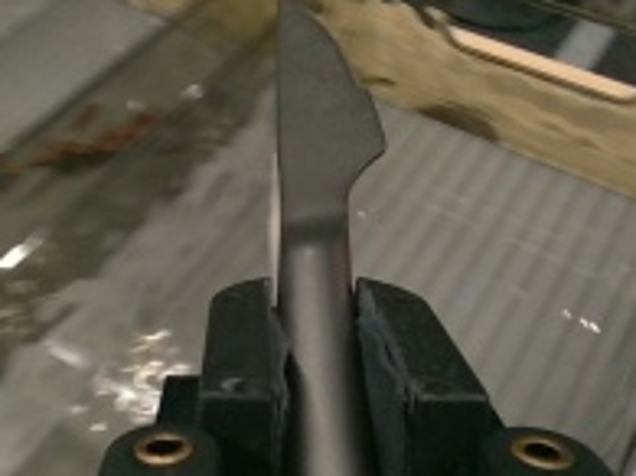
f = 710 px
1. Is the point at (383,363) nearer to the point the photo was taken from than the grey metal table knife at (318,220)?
yep
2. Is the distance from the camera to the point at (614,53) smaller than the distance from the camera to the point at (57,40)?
yep
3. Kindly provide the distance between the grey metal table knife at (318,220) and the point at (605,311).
~16.9 cm
